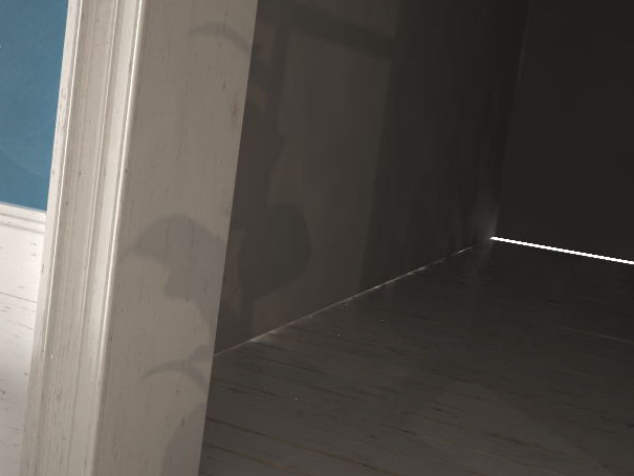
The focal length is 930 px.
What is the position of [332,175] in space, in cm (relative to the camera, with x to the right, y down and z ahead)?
(6, -25, 374)

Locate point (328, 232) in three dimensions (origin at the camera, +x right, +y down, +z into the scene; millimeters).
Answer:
(45, -25, 3814)

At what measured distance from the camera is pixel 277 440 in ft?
7.70

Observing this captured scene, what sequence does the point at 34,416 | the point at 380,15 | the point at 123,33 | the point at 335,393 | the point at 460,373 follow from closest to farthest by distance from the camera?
1. the point at 123,33
2. the point at 34,416
3. the point at 335,393
4. the point at 460,373
5. the point at 380,15

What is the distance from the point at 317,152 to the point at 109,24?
6.76 feet

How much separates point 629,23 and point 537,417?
4802 mm

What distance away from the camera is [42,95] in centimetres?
161

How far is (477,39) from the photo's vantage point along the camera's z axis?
567cm

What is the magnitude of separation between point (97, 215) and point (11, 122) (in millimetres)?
266

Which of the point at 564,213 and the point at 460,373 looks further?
the point at 564,213

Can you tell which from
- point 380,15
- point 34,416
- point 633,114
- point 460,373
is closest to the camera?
point 34,416

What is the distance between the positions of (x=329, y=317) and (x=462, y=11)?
2268 millimetres

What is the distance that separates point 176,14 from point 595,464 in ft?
5.52

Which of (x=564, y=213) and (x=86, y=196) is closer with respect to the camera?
(x=86, y=196)

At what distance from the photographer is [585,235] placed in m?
7.13

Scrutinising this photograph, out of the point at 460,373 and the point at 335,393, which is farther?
the point at 460,373

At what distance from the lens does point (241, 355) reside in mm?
3050

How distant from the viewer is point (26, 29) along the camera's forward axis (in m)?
1.61

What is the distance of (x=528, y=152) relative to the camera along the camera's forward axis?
7.22 metres

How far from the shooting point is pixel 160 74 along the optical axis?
1571 mm

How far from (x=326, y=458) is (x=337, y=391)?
55 cm

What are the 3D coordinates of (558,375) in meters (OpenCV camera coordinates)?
(0.85, 0.49, 3.41)

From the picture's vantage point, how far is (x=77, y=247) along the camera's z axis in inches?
61.6
